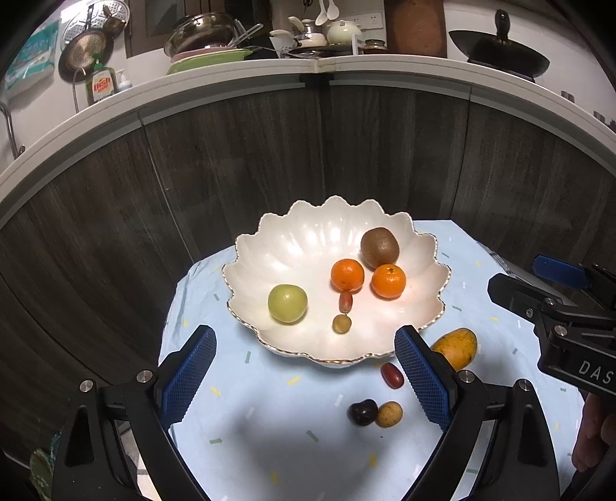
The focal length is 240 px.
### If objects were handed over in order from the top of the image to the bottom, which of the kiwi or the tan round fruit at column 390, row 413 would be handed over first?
the kiwi

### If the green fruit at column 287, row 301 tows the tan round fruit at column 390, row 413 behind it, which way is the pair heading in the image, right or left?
left

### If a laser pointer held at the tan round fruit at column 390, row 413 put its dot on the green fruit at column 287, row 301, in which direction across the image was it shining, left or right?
left

